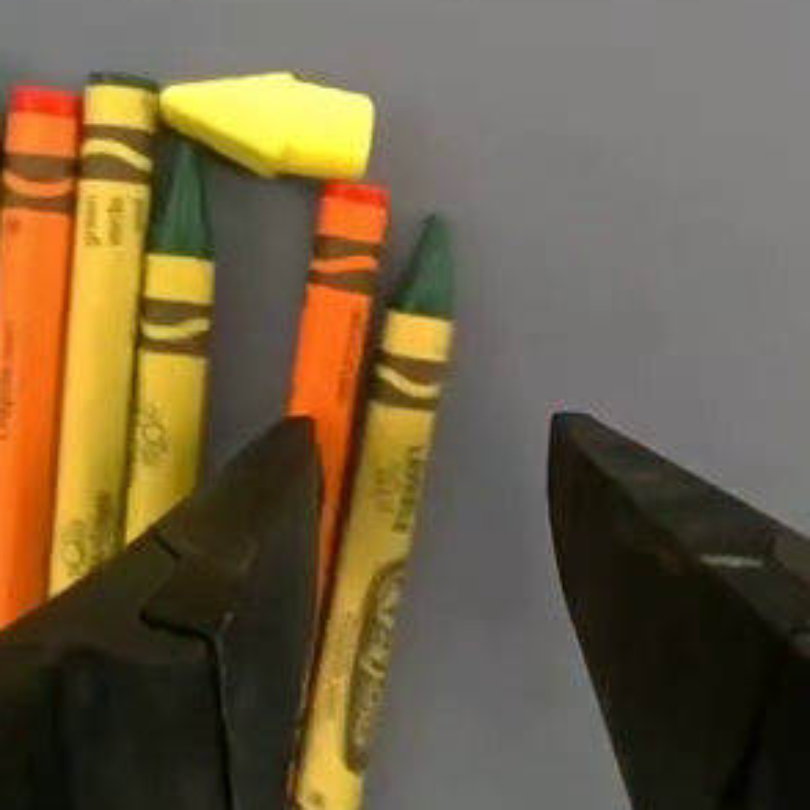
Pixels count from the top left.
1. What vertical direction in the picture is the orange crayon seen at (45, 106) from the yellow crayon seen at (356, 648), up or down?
Up
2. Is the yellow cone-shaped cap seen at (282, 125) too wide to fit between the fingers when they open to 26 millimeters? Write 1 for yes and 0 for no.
0
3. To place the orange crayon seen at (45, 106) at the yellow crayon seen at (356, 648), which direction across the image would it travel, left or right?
Right
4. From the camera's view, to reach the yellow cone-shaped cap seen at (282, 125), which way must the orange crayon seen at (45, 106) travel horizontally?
Right
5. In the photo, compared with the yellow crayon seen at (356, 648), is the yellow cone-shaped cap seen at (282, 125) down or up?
Up
